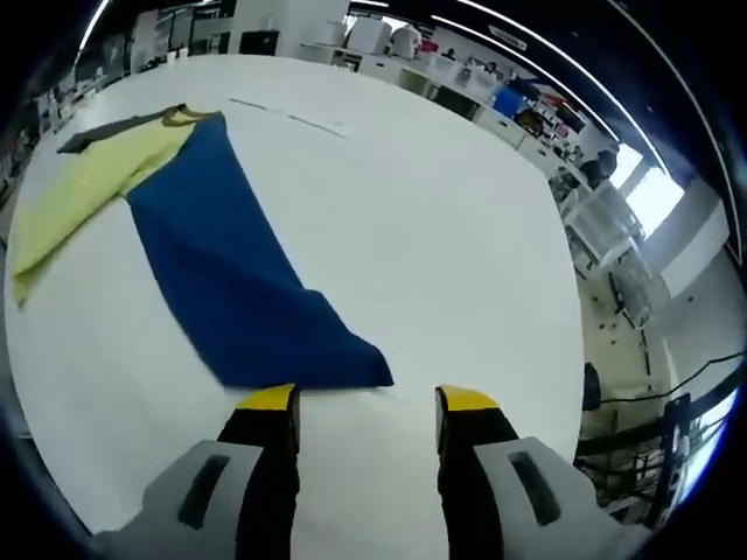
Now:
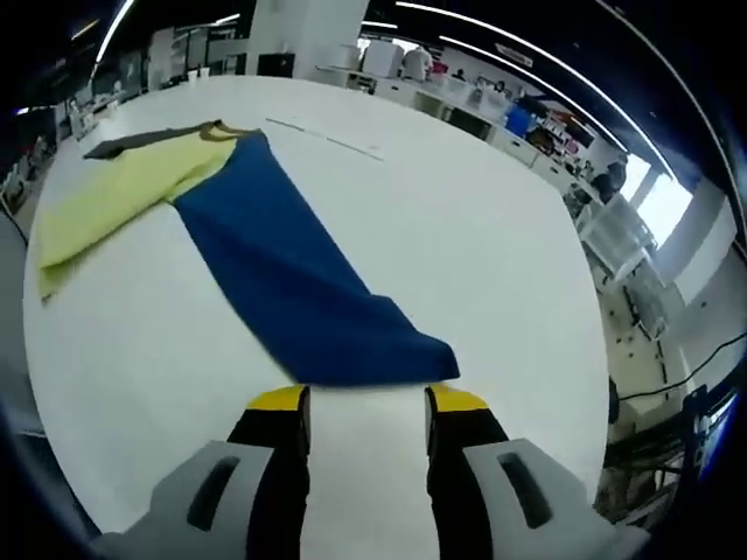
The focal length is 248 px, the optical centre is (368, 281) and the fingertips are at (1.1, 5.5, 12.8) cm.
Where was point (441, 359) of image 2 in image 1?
[373, 365]
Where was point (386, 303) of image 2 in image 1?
[317, 299]
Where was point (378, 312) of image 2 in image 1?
[312, 310]
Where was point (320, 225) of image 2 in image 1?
[262, 215]
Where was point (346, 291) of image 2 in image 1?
[277, 286]
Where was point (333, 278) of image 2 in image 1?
[266, 273]
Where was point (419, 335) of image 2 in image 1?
[350, 336]
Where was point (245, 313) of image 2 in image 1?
[182, 316]
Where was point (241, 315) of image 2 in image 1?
[177, 318]
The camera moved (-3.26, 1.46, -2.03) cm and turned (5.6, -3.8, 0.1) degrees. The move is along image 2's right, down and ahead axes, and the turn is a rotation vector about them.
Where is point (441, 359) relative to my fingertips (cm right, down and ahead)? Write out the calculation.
Same point in image 1: (373, 365)
Lens distortion: too large to triangulate
Depth by eye ≈ 15.9 cm
Right of the camera ≈ 5.0 cm
Down from the camera ≈ 5.4 cm
From the fingertips = (right, down, depth) - fingertips = (5.0, 5.4, 15.9) - (1.1, 5.5, 12.8) = (3.9, -0.1, 3.1) cm
Is that point where the fingertips would close? no
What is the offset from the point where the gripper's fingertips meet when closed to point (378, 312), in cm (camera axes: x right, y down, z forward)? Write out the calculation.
Same point in image 1: (312, 310)
Lens distortion: small
Without the rotation = (312, 310) rotated by (-5.6, 3.8, -0.1) degrees = (328, 334)
Shift in x = 328 - 378 = -50 px
Pixels from centre = 328 - 368 = -40 px
Depth = (focal length * move right - pixels from centre * move ahead) / shift = (248 * (-3.26) - (-40) * (-2.03)) / (-50) = (-808.48 - 81.2) / (-50) = -889.68 / (-50) = 17.8 cm
Right of the camera = (x - centre x) * depth / focal length = (378 - 368) * 17.8 / 248 = 0.7 cm
Down from the camera = (y - centre y) * depth / focal length = (312 - 281) * 17.8 / 248 = 2.2 cm
From the fingertips = (right, down, depth) - fingertips = (0.7, 2.2, 17.8) - (1.1, 5.5, 12.8) = (-0.4, -3.3, 5.0) cm
Is that point where the fingertips would close? no
